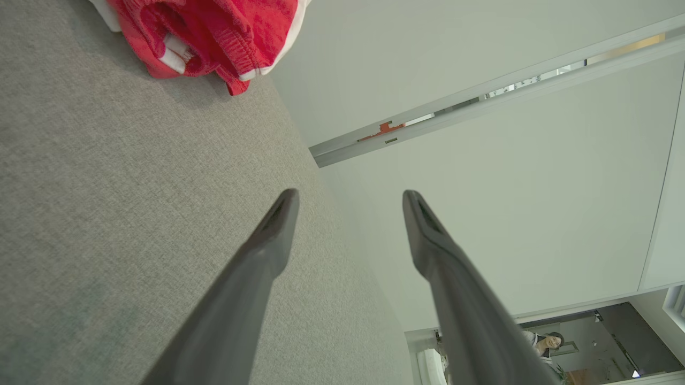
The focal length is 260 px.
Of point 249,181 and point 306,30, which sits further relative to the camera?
point 306,30

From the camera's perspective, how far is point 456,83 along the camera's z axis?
643mm

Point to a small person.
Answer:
(546, 342)

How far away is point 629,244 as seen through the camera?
815 millimetres

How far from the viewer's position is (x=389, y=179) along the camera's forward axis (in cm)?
80.4

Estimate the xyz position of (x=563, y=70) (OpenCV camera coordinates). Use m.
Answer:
(0.521, -0.270, 0.591)

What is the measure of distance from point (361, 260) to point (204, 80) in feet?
1.36

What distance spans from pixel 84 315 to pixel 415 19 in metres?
0.70

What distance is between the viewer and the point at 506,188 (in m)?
0.78

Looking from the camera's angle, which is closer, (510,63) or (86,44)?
(86,44)

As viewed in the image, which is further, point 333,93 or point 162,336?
point 333,93

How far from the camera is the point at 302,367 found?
0.26m

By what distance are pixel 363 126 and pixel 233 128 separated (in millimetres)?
508

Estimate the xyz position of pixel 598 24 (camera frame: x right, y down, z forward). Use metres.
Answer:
(0.574, -0.358, 0.545)

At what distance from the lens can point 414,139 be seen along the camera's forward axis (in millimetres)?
732

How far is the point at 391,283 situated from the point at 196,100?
3.314ft

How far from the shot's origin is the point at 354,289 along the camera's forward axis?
1.424ft

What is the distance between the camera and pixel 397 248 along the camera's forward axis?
94.9 cm
